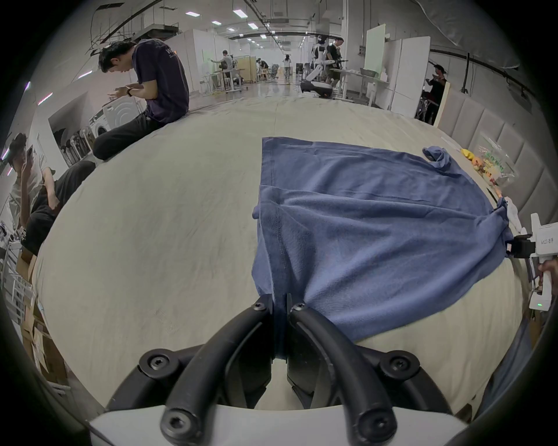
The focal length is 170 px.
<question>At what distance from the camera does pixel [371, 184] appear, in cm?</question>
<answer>21.6 cm, roughly.</answer>
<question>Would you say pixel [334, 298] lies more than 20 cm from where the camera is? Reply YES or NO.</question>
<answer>NO</answer>
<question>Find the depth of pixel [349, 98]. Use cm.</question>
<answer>Depth: 299.4 cm.</answer>
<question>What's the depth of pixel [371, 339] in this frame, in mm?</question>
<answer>It's roughly 107 mm from the lens.</answer>
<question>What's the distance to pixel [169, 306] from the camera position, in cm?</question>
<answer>12.4 cm from the camera.</answer>
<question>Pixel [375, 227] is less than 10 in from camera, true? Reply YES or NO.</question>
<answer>YES</answer>
